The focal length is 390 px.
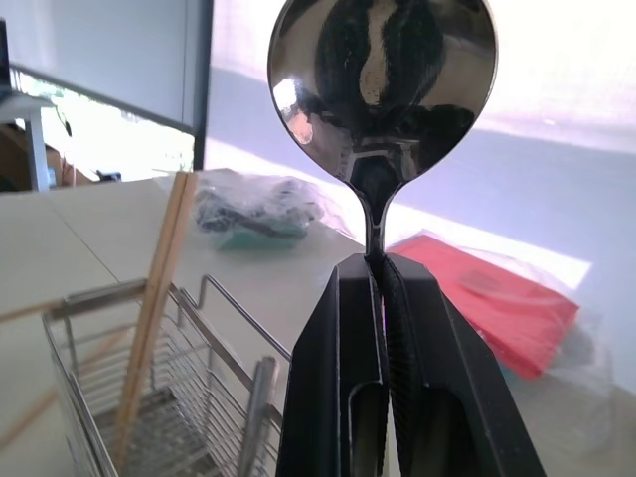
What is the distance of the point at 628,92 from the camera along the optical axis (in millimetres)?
559

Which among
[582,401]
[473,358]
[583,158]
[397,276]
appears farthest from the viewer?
[583,158]

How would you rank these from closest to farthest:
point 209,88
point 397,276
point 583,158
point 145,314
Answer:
1. point 397,276
2. point 145,314
3. point 583,158
4. point 209,88

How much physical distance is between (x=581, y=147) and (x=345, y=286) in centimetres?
68.6

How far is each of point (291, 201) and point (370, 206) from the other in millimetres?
583

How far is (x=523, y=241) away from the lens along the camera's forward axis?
0.687 metres

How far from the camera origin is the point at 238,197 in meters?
0.657

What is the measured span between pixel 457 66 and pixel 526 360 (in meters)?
0.404

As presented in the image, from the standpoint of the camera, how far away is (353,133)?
0.105 m

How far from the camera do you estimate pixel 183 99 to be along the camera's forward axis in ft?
3.975

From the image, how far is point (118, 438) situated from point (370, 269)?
28.2 cm

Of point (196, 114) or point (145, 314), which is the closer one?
point (145, 314)

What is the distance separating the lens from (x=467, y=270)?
1.755 feet

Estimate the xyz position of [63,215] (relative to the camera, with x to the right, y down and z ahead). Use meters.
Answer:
(-0.406, -0.038, 0.634)

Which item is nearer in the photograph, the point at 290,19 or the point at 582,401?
the point at 290,19

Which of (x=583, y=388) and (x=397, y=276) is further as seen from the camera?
(x=583, y=388)

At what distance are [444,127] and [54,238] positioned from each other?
2.047ft

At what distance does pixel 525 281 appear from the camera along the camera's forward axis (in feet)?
1.737

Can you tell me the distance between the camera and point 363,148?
0.105m

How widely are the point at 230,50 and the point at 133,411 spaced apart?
93.4 cm

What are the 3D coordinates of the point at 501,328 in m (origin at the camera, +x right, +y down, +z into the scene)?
(0.209, 0.099, 0.430)

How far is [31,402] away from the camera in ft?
1.088

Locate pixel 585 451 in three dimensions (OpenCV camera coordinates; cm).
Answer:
(26.8, 20.9, 38.1)
